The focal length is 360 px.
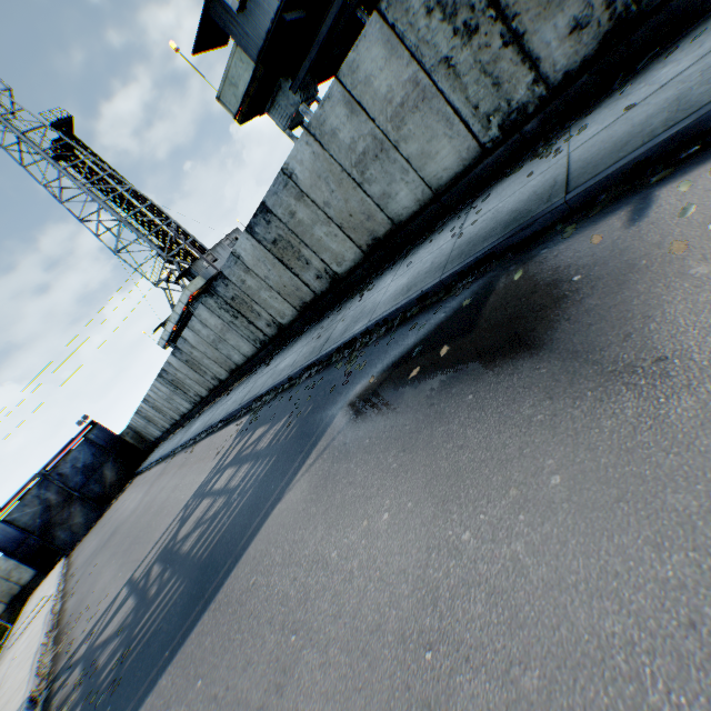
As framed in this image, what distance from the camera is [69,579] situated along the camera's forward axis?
684 inches

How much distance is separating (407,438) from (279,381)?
6.67 metres

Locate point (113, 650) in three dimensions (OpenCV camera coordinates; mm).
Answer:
(-3969, 4845, 5840)

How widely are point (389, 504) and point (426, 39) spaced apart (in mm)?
7069

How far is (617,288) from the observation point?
9.11 ft

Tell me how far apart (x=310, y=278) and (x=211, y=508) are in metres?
6.63

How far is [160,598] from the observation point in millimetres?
5840

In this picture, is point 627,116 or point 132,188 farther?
point 132,188

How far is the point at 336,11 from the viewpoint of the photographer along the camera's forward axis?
9914 mm

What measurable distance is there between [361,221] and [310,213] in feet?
4.62

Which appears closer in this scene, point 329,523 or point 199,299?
point 329,523

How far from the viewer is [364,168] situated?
770 cm

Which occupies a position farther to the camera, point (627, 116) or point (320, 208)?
point (320, 208)

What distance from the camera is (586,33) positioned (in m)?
5.09

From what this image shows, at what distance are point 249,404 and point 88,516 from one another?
100 feet

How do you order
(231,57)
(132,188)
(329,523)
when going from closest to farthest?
(329,523), (231,57), (132,188)

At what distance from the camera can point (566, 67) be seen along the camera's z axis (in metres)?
5.41

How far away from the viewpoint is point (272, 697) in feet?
8.58

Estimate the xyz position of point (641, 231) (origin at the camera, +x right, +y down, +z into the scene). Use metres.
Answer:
(2.42, -1.05, 3.01)

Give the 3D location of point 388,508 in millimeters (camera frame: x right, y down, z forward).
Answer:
(283, 1317, 3064)

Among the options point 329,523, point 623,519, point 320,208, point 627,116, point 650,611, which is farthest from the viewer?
point 320,208

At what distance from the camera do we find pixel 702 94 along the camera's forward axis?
3.34 metres

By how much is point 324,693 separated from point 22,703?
9397 millimetres
